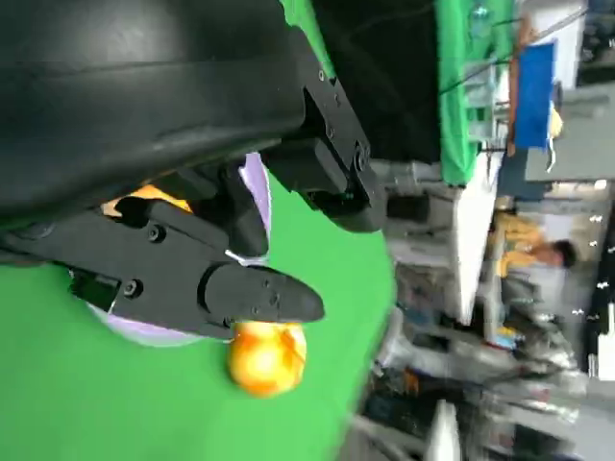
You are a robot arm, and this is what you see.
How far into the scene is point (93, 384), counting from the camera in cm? 26.1 cm.
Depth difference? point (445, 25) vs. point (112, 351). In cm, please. Estimated 46.6 cm.
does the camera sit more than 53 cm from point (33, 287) no
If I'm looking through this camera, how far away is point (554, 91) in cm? I'd say 92.9 cm.
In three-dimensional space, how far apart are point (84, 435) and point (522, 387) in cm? Approximately 253.1 cm.
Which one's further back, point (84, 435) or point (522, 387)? Point (522, 387).
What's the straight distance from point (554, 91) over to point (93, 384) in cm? Close to 110.6 cm.
